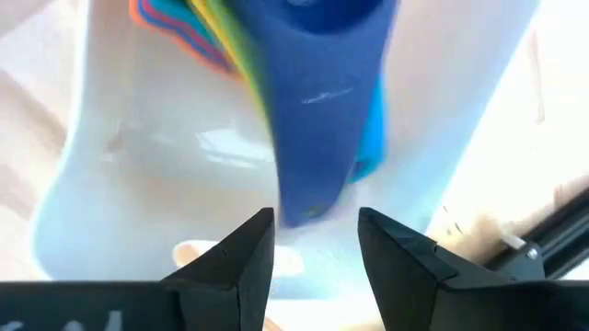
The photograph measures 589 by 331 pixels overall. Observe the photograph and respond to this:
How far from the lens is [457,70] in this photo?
7.76 inches

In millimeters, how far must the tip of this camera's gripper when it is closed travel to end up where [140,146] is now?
107

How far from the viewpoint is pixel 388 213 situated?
230 mm

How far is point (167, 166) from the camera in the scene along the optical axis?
163mm

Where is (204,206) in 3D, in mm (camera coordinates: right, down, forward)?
(-53, 23, 176)

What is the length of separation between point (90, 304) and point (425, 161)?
22.1cm

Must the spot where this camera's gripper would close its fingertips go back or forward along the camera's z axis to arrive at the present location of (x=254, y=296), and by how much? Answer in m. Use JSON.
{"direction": "back", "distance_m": 0.036}

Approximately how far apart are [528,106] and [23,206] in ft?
1.122

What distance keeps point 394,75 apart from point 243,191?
11.7 centimetres

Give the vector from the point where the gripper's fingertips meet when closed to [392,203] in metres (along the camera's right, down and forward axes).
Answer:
(0.063, 0.009, 0.118)

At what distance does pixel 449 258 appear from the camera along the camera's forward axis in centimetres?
6.7

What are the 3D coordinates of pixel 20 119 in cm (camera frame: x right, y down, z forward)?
(-12.6, -2.2, 13.6)

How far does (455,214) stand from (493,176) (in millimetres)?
46

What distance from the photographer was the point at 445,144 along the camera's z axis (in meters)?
0.219

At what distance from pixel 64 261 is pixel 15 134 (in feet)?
0.247

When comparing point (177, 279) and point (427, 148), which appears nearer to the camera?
point (177, 279)

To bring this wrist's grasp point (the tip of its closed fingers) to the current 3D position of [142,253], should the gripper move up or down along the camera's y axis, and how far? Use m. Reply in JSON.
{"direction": "down", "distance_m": 0.034}

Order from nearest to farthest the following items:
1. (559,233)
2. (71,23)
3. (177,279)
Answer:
(177,279), (71,23), (559,233)

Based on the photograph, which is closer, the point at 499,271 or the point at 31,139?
the point at 31,139

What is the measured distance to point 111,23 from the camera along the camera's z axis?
5.21 inches

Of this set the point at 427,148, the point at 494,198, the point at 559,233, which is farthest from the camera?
the point at 559,233

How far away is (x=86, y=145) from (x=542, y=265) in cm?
37.7

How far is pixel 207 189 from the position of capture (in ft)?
0.567

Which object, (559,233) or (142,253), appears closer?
(142,253)

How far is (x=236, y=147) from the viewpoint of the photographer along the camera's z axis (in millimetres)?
169

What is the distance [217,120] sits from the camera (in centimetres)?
16.1

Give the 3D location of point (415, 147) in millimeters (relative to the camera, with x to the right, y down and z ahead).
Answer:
(85, -14, 212)
